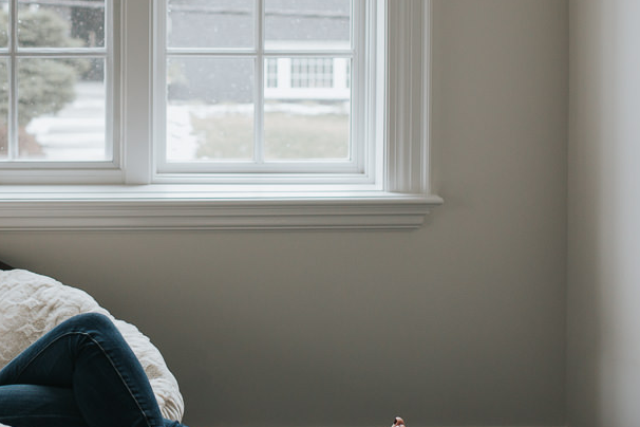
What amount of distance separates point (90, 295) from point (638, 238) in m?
1.39

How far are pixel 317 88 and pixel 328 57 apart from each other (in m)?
0.10

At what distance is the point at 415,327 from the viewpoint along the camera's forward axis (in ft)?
8.92

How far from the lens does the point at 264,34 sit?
2721 mm

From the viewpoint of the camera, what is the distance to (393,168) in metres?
2.67

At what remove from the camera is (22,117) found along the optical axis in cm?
262

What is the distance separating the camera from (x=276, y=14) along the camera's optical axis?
107 inches

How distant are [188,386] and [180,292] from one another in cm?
27

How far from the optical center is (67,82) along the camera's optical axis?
263 centimetres

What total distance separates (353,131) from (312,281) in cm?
47

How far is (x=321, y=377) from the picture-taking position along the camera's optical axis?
8.81 feet

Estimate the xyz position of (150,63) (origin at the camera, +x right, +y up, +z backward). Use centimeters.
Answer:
(-48, 43, -262)

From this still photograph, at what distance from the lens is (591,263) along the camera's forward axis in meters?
2.65

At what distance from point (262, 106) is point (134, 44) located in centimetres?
42

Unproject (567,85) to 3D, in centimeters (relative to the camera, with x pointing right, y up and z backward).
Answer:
(68, 36, -273)

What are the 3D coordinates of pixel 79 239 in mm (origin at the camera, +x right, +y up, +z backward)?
(-657, -71, -2511)

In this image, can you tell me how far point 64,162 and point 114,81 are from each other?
273mm

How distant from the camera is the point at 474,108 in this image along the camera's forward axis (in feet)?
8.81
